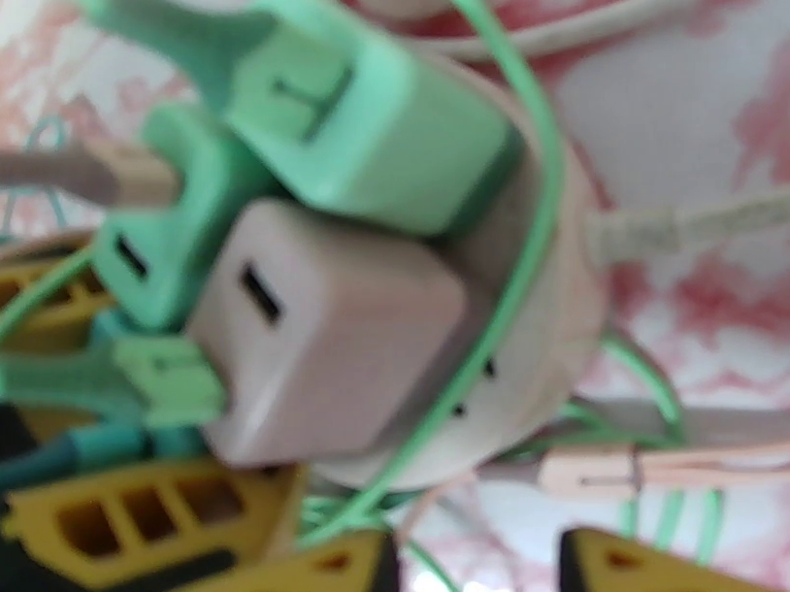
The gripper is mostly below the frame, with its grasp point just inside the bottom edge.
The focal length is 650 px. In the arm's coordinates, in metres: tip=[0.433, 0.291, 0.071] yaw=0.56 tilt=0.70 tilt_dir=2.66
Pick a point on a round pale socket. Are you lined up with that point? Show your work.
Round pale socket: pixel (517, 396)
Spot straight below the gripper: (581, 485)
Error right in the picture ≈ -0.004 m
Error up in the picture ≈ 0.025 m
Picture right, in the arm's axes = (cos(yaw), sin(yaw)) = (cos(0.56), sin(0.56)) = (0.847, 0.531)
Picture up, in the arm's axes = (-sin(yaw), cos(yaw)) = (-0.531, 0.847)
Move = error right × picture right + error up × picture up = -0.004 × (0.847, 0.531) + 0.025 × (-0.531, 0.847) = (-0.017, 0.019) m
Goal = tip + move = (0.433, 0.291) + (-0.017, 0.019) = (0.416, 0.310) m
Length of the move = √((-0.017)² + 0.019²) = 0.025 m
Lined up (within 0.02 m)? 0.025 ≥ 0.02, so no
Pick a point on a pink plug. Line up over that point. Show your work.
Pink plug: pixel (325, 339)
Spot straight below the gripper: (581, 485)
Error right in the picture ≈ -0.018 m
Error up in the picture ≈ 0.036 m
Picture right, in the arm's axes = (cos(yaw), sin(yaw)) = (cos(0.56), sin(0.56)) = (0.847, 0.531)
Picture up, in the arm's axes = (-sin(yaw), cos(yaw)) = (-0.531, 0.847)
Move = error right × picture right + error up × picture up = -0.018 × (0.847, 0.531) + 0.036 × (-0.531, 0.847) = (-0.034, 0.021) m
Goal = tip + move = (0.433, 0.291) + (-0.034, 0.021) = (0.399, 0.312) m
Length of the move = √((-0.034)² + 0.021²) = 0.040 m
Already lined up (within 0.02 m)? 0.040 ≥ 0.02, so no
